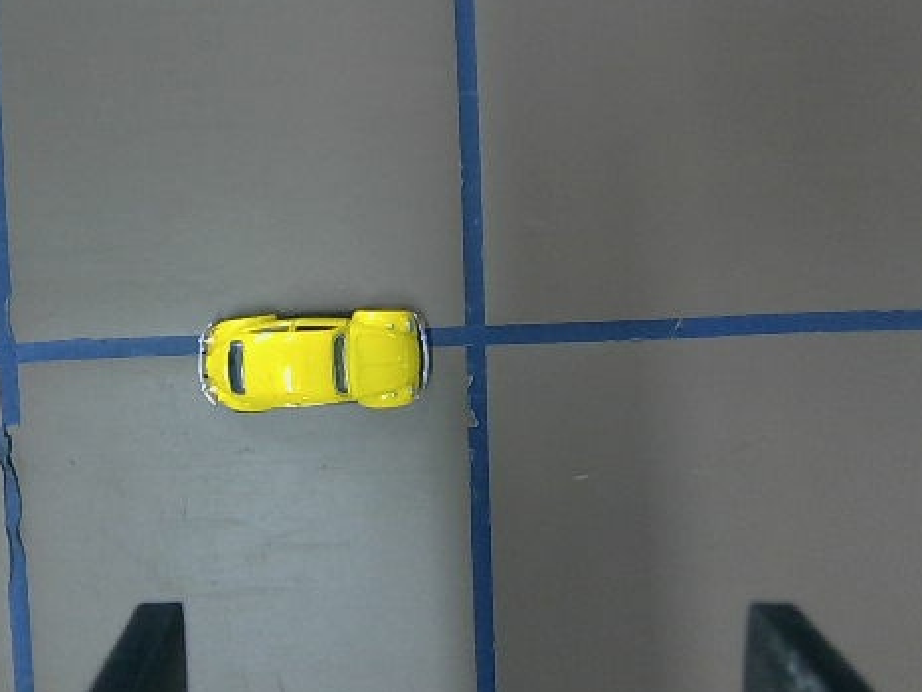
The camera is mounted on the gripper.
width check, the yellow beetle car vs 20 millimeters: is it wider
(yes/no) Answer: yes
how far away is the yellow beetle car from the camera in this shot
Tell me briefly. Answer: 440 millimeters or so.
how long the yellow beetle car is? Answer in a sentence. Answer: I'd say 114 millimeters.
